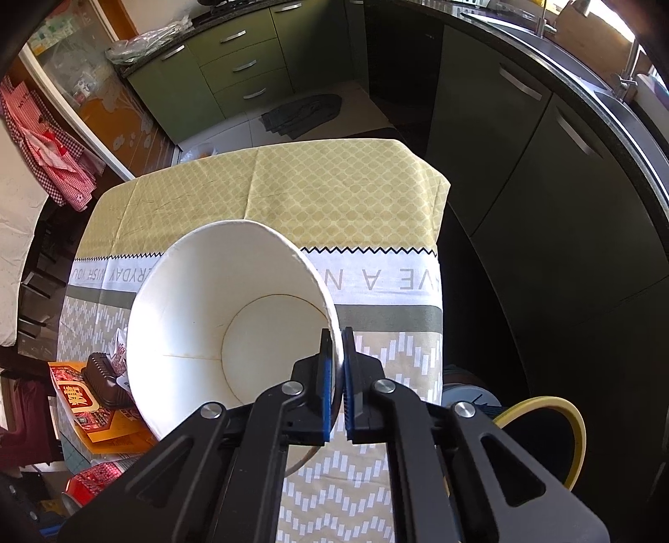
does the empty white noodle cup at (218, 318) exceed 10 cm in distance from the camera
Yep.

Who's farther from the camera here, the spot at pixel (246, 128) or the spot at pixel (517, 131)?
The spot at pixel (246, 128).

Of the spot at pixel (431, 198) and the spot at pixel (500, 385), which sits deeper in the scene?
The spot at pixel (500, 385).

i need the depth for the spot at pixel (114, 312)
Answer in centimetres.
25.0 cm.

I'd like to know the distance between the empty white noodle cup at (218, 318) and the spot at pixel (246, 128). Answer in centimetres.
164.4 cm.

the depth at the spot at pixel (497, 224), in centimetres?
66.9 cm.

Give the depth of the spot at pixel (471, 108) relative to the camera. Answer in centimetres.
54.4 cm.

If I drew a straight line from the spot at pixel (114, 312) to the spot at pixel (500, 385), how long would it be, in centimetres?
107.2 cm.

